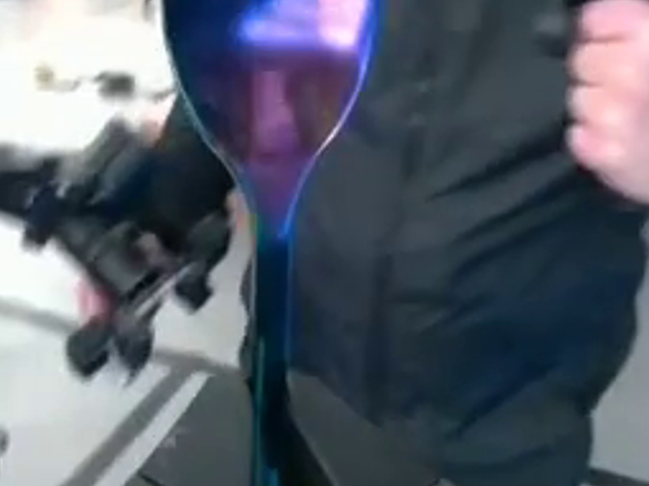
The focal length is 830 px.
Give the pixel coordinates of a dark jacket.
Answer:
(579, 237)

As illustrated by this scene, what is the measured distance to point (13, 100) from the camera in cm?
342.1

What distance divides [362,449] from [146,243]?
580mm

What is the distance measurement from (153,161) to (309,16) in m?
0.552

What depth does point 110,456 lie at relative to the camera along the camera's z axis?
2.129 m

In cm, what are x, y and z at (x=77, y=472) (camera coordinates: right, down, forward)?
(-64.9, 60.3, 207.9)

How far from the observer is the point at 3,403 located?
89.72 inches

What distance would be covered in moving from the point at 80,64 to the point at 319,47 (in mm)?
3940

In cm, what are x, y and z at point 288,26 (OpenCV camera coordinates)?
(-0.5, -2.6, 10.2)

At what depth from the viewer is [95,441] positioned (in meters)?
2.177

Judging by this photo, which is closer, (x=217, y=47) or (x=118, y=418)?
(x=217, y=47)

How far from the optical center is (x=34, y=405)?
2.278 m

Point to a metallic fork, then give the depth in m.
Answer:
(265,39), 0.101 m

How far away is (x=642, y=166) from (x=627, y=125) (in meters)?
0.021

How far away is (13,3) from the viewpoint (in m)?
4.499

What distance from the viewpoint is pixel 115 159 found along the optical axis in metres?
0.636

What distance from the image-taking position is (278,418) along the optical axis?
9.2cm

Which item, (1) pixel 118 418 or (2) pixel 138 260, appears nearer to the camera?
(2) pixel 138 260
